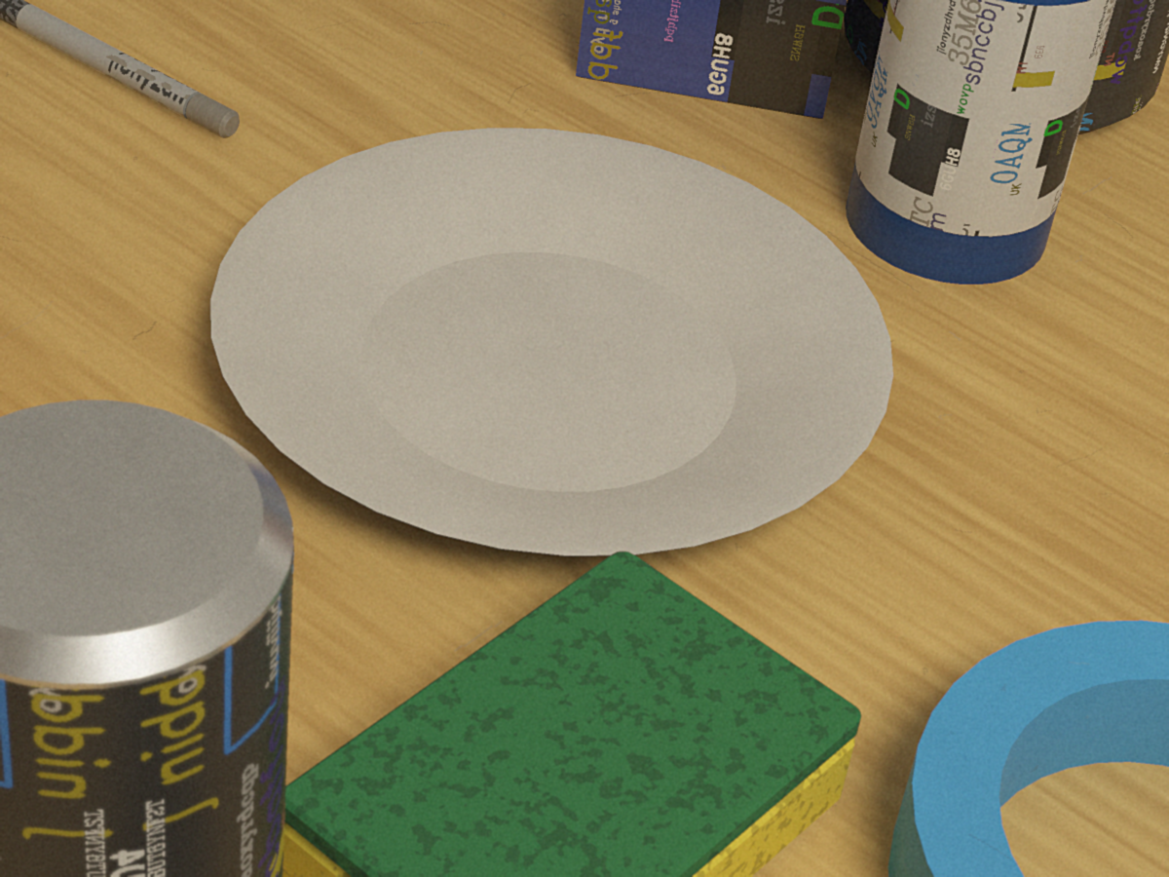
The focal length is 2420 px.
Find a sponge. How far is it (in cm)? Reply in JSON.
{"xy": [584, 750], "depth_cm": 43.6}
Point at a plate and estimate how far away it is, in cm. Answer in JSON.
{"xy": [551, 341], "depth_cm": 55.9}
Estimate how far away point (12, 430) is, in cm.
32.3
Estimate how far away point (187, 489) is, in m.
0.32
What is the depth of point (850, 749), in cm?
45.5
